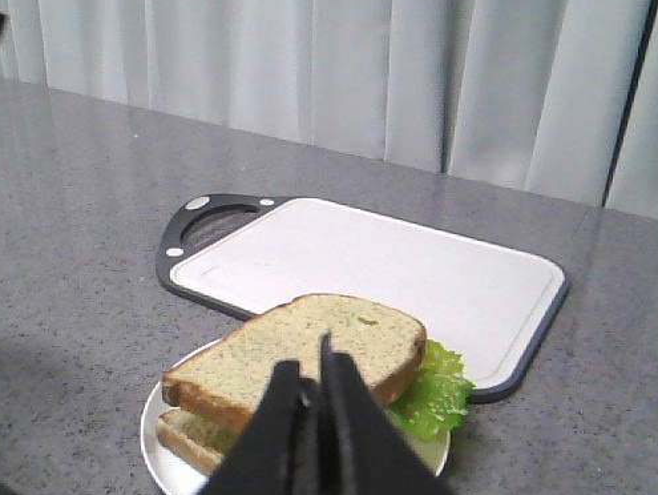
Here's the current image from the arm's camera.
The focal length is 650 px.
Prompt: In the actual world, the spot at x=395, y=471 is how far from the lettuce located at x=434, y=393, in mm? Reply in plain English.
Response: The 3D distance between the spot at x=395, y=471 and the lettuce located at x=434, y=393 comes to 319 mm.

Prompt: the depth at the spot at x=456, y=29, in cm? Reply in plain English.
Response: In this image, the depth of the spot at x=456, y=29 is roughly 79.4 cm.

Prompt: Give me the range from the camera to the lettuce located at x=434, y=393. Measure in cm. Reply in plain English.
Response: Along the camera's viewing axis, the lettuce located at x=434, y=393 is 38.7 cm out.

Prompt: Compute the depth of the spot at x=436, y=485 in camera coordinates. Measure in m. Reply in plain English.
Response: In this image, the depth of the spot at x=436, y=485 is roughly 0.076 m.

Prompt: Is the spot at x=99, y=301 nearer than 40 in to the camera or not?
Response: Yep.

